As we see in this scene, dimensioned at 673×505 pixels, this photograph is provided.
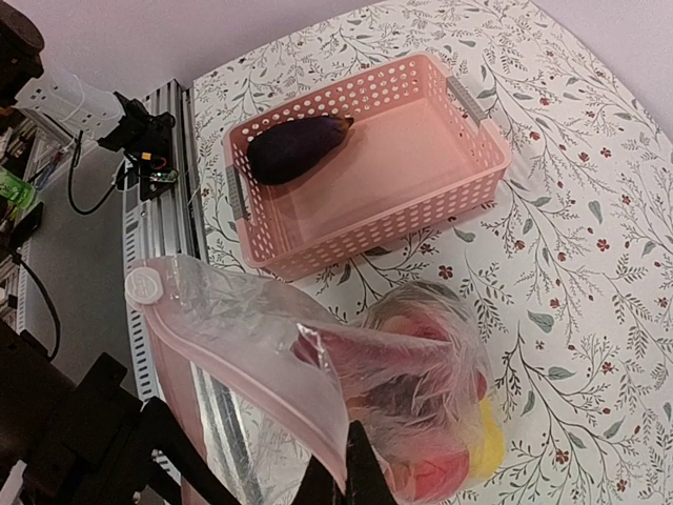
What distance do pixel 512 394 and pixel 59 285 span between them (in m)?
0.744

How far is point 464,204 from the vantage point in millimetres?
378

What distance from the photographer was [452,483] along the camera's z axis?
23.0 centimetres

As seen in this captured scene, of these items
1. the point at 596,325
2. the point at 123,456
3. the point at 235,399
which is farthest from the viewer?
the point at 235,399

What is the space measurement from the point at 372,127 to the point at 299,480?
1.500ft

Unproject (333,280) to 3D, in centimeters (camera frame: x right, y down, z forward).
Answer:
(-0.5, 3.5, 41.1)

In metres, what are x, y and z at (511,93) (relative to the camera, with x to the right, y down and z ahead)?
(0.256, -0.231, 0.451)

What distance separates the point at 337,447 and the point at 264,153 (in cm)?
39.3

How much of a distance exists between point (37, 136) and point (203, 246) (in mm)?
933

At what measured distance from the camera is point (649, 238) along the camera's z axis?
1.074 ft

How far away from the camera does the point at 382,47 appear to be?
0.548m

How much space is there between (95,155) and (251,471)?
70.9cm

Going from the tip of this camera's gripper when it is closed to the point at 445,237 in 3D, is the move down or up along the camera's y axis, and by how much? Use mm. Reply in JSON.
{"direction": "up", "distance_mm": 67}

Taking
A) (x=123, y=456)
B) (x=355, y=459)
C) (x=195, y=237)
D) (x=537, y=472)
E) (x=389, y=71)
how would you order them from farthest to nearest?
(x=195, y=237)
(x=389, y=71)
(x=537, y=472)
(x=123, y=456)
(x=355, y=459)

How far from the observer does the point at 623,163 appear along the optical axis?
37.0cm

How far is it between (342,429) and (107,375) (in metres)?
0.102

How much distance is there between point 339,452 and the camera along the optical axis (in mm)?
77

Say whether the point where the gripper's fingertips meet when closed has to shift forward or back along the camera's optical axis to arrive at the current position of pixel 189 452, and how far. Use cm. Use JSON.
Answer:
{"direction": "forward", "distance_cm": 4.1}

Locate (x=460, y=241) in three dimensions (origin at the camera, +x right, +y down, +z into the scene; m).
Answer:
(0.138, -0.010, 0.391)

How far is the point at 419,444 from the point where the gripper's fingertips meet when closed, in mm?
181

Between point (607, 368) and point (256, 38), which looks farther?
point (256, 38)

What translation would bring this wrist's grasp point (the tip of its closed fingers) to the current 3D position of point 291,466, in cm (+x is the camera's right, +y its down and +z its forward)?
(-5.2, 18.4, 24.7)

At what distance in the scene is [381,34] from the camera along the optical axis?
22.22 inches

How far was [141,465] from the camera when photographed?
0.370 ft

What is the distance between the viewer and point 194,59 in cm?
65.4

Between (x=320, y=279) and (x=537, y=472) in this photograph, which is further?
(x=320, y=279)

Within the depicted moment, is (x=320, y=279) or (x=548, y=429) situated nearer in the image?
(x=548, y=429)
